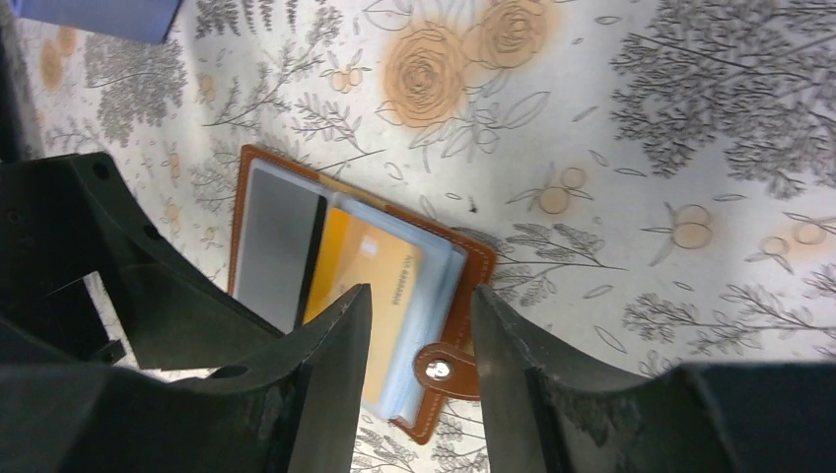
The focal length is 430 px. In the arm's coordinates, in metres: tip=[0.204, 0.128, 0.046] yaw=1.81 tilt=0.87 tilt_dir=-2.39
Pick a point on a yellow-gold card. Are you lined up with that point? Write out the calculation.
Yellow-gold card: pixel (364, 255)
Going straight down, the gripper lands at: (462, 274)
Offset right in the image ≈ -0.048 m
Offset up in the image ≈ 0.005 m
Image right, in the arm's axes = (cos(yaw), sin(yaw)) = (cos(1.81), sin(1.81)) = (-0.237, 0.972)
Image up, in the arm's axes = (-sin(yaw), cos(yaw)) = (-0.972, -0.237)
Move = offset right · image right + offset up · image up = -0.048 · (-0.237, 0.972) + 0.005 · (-0.972, -0.237) = (0.007, -0.048) m
Goal = tip + move = (0.204, 0.128) + (0.007, -0.048) = (0.211, 0.080) m
Length of the move = √(0.007² + (-0.048)²) = 0.049 m
Lined up (within 0.02 m)? 0.049 ≥ 0.02, so no
